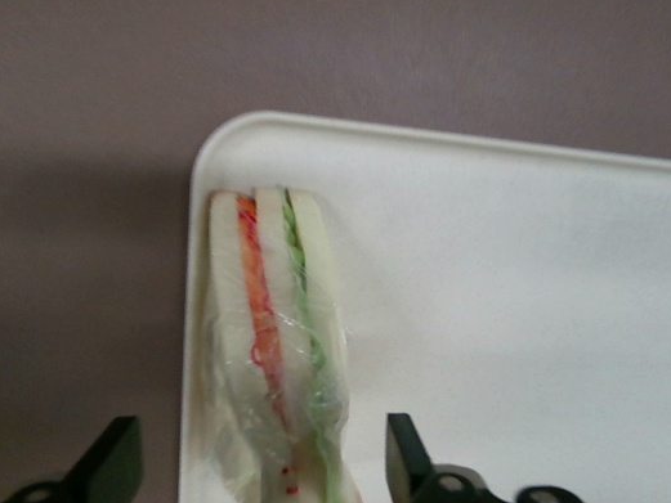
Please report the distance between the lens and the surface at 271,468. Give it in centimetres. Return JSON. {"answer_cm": 17.1}
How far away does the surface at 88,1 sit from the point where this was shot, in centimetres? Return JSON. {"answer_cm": 21.5}
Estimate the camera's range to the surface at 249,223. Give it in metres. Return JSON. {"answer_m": 0.219}
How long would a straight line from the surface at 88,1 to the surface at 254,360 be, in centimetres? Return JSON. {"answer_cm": 17.0}
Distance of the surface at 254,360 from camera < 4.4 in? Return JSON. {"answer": false}
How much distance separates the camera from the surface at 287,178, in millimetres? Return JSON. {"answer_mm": 234}
